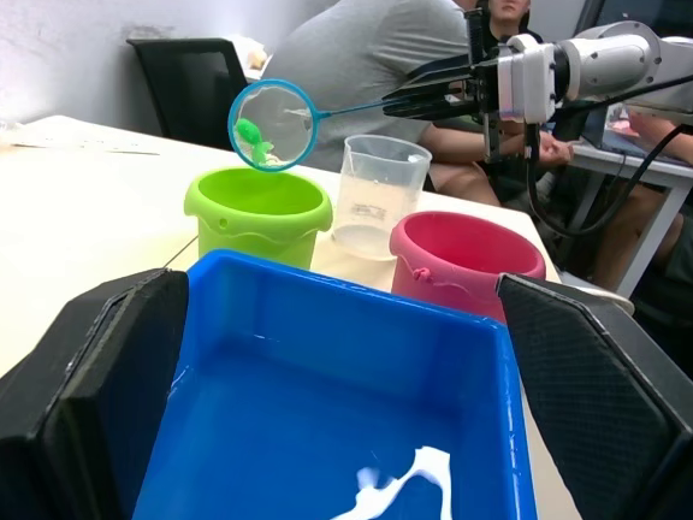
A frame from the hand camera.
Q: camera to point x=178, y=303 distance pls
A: 93 mm.
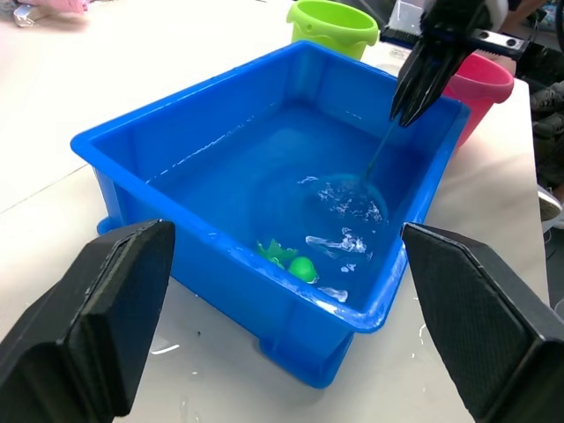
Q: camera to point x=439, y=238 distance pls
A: 81 mm.
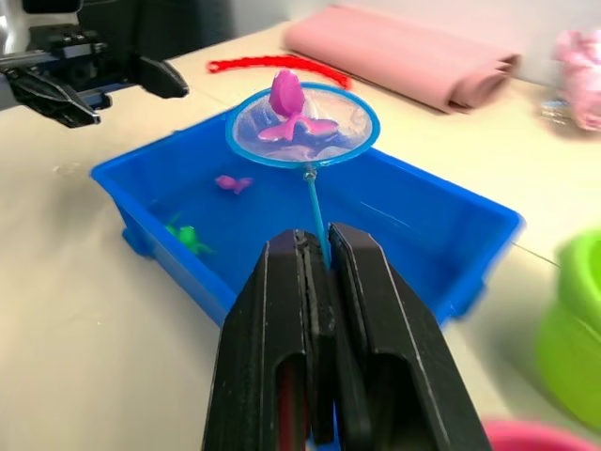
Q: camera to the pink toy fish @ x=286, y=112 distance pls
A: 188 mm.
